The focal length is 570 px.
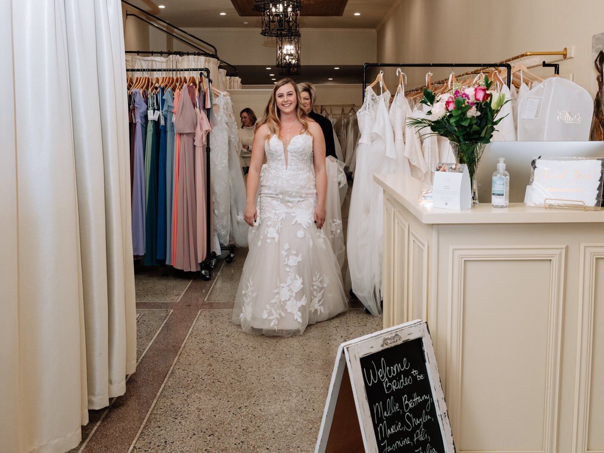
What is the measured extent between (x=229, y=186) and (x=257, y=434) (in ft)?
11.8

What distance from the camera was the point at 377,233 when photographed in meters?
3.80

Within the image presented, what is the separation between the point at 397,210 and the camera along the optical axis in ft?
8.19

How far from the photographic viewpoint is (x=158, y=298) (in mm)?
4304

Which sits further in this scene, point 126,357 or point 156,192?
point 156,192

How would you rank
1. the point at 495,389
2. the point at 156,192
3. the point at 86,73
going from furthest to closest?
the point at 156,192 → the point at 86,73 → the point at 495,389

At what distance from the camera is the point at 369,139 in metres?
3.80

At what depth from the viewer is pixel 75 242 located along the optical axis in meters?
2.11

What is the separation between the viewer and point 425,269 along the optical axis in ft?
6.26

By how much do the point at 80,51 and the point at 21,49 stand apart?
13.2 inches

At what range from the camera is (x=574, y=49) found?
3.30 m

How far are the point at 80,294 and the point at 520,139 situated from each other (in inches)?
101

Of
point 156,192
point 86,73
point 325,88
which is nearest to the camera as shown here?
point 86,73

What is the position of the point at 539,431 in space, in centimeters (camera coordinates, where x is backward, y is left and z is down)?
(-193, -79, 68)

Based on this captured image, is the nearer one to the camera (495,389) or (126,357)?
(495,389)

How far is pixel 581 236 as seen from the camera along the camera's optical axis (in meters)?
1.85

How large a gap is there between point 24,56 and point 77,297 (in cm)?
87

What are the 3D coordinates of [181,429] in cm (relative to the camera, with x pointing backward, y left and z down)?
(-235, 50, 84)

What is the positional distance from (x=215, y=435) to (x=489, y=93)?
1.65 metres

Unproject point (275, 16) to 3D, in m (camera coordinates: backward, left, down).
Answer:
(-6.12, 0.28, -2.24)

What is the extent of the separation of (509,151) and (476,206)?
248mm

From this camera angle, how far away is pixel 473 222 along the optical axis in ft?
5.89

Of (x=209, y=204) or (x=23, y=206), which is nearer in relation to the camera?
(x=23, y=206)
